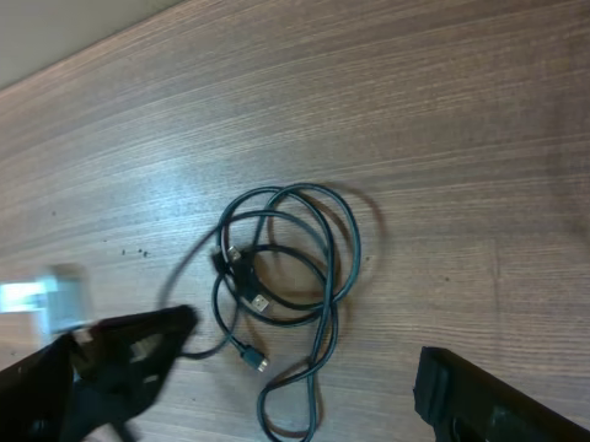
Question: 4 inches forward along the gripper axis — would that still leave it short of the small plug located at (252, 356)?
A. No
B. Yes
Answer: B

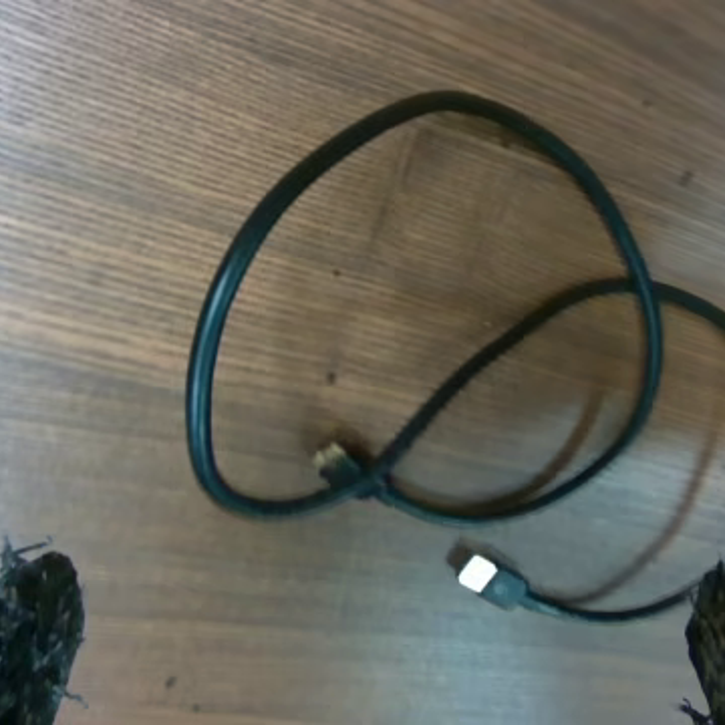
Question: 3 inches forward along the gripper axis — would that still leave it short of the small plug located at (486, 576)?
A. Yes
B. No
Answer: A

